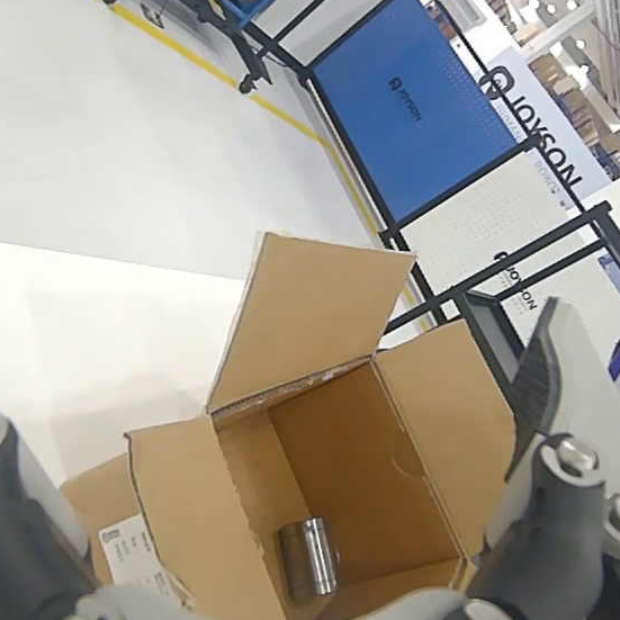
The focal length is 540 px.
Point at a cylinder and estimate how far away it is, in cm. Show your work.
Position in the image: (310, 556)
Opposite edges: (302, 520), (316, 600)
Size in the image = sqrt((316 - 302)**2 + (600 - 520)**2) = 81 px
Physical size ~ 7.8 cm
Distance from the camera = focal length * physical size / size in the image = 540 * 7.8 / 81 = 52.0 cm
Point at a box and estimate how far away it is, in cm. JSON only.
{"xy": [403, 398], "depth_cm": 58.6}
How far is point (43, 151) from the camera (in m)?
1.601
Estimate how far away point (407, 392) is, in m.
0.588
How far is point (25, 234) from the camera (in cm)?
140.0
